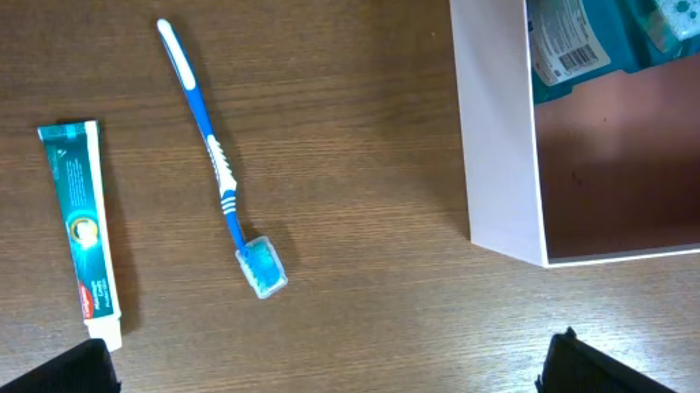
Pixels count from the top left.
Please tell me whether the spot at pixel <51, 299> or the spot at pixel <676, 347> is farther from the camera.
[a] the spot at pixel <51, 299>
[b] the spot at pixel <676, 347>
b
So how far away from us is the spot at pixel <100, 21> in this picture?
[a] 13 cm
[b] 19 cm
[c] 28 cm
c
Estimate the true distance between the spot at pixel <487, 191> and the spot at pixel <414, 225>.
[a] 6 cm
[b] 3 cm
a
